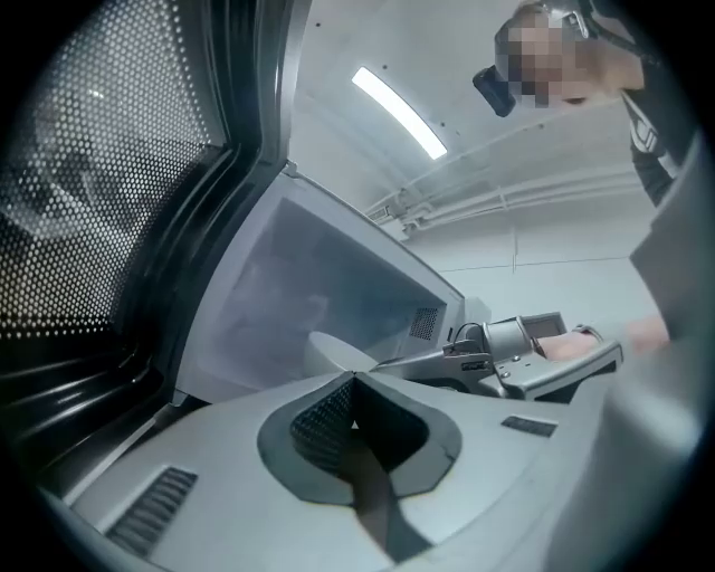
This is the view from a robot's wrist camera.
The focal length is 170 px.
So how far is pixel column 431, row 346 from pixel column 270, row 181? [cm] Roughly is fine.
around 30 centimetres
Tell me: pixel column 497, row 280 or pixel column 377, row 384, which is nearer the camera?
pixel column 377, row 384
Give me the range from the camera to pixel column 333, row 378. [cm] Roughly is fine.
around 10 centimetres
